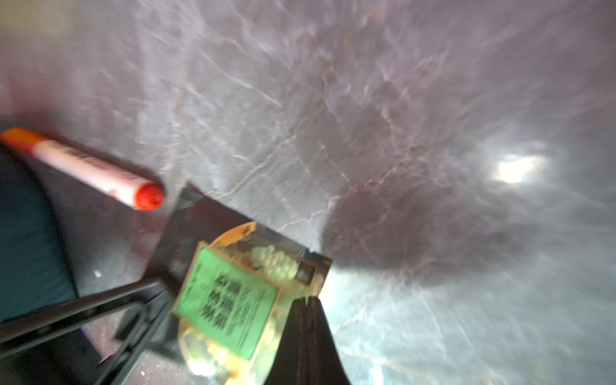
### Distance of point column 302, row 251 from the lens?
4 inches

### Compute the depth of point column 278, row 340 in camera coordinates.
4 inches

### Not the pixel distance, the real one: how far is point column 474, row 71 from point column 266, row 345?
5 inches

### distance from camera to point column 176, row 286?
5 inches

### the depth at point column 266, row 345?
4 inches

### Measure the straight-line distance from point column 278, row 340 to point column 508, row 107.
5 inches

